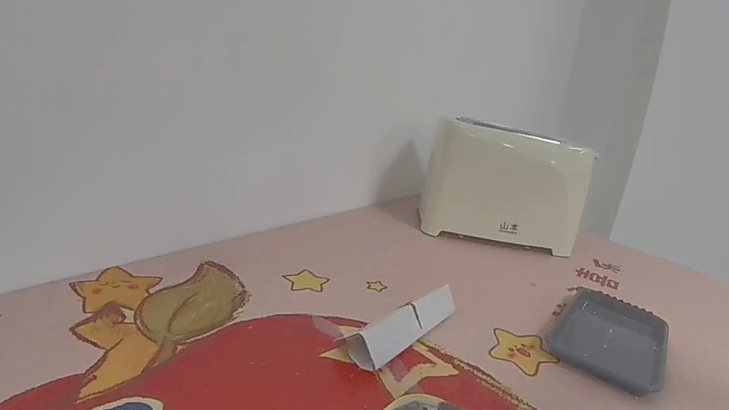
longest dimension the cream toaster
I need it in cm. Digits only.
22.5

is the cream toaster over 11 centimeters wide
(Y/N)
Y

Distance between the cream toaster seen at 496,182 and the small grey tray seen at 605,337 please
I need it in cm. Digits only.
24.7

